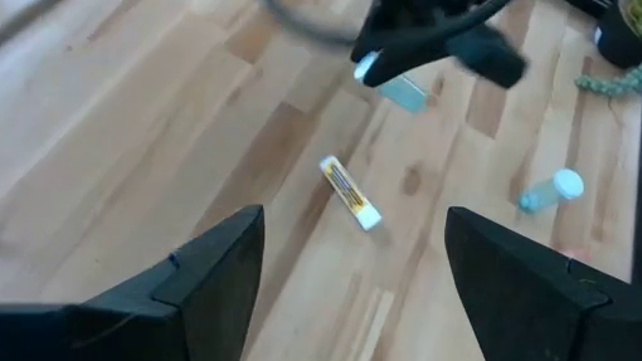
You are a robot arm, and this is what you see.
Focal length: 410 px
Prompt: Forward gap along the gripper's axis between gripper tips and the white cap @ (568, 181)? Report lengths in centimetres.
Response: approx. 24.8 centimetres

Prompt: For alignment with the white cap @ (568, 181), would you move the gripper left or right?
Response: right

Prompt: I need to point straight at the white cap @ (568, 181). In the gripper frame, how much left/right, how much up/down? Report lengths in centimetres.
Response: 21.3 centimetres right and 9.5 centimetres down

